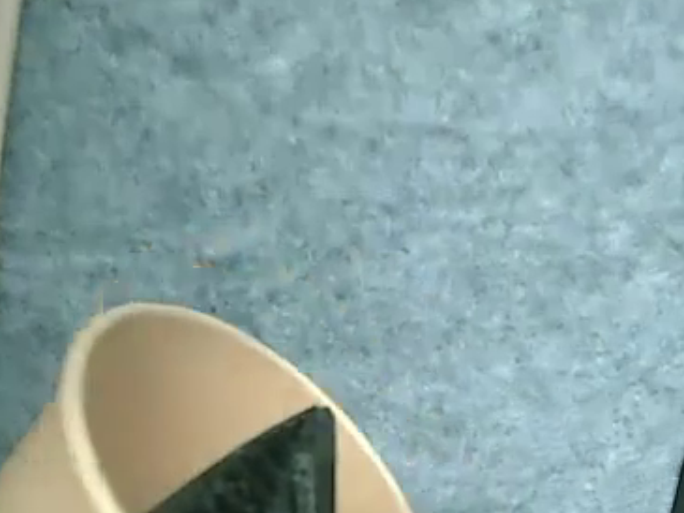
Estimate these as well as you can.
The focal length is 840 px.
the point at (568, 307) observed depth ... 6.9 inches
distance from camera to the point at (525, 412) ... 7.0 inches
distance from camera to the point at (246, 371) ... 7.1 inches
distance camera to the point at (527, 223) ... 6.8 inches
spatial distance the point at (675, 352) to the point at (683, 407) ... 0.5 inches
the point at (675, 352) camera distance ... 6.8 inches
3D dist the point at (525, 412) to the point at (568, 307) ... 1.0 inches
